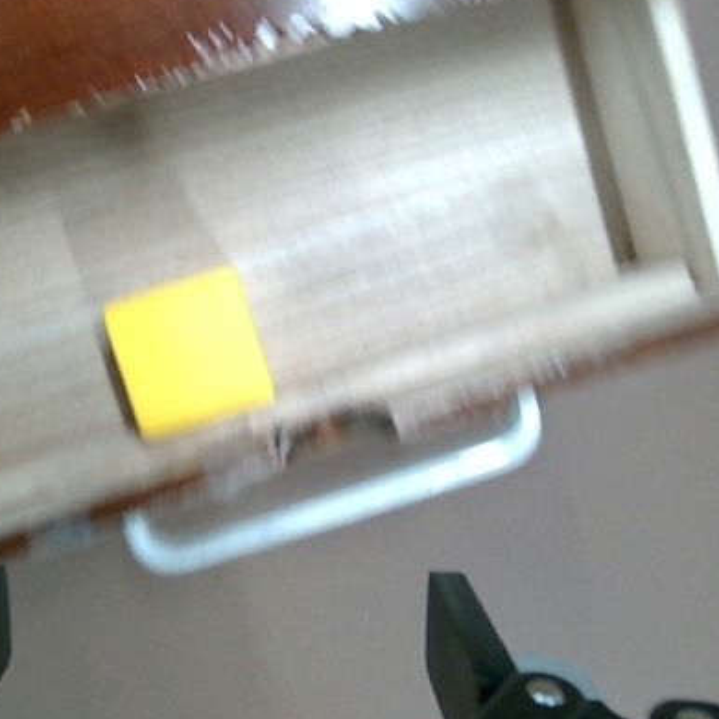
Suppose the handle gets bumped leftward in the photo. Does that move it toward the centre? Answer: no
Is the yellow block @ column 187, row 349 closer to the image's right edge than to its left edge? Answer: no
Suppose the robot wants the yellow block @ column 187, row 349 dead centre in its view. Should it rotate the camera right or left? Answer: left
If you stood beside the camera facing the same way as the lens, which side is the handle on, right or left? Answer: left
